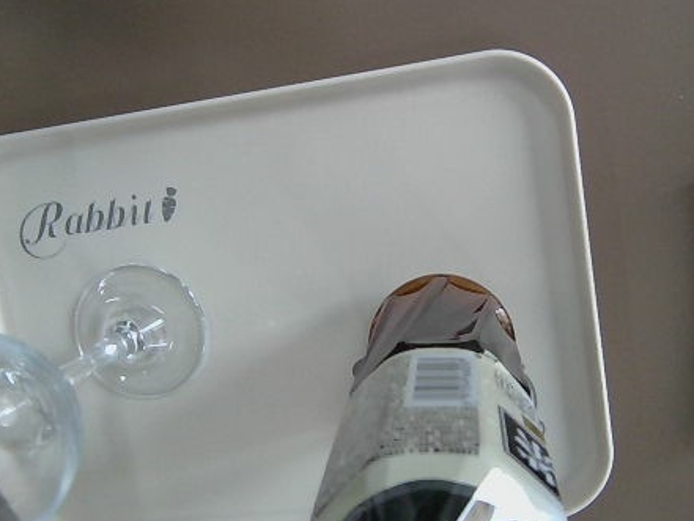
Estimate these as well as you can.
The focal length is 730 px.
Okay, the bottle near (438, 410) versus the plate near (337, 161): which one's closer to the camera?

The bottle is in front.

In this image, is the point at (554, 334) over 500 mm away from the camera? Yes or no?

no

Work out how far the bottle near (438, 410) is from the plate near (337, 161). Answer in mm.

Somewhere around 204 mm.

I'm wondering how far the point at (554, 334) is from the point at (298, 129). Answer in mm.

My estimate is 155 mm.

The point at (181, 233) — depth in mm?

362 mm from the camera.

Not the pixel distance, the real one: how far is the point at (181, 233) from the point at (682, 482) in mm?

Estimated: 270 mm.

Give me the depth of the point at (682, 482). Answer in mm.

Roughly 344 mm.

